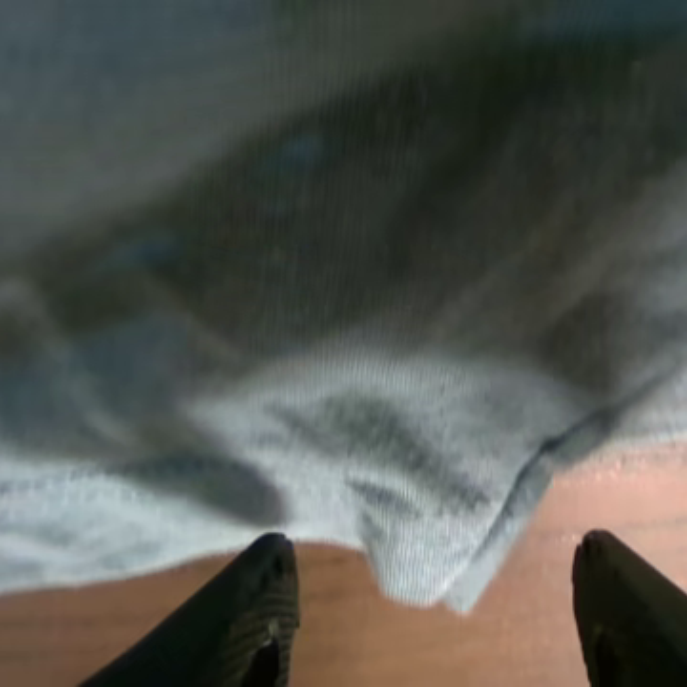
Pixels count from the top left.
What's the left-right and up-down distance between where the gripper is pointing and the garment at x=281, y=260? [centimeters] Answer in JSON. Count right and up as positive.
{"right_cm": -1.6, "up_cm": 5.0}
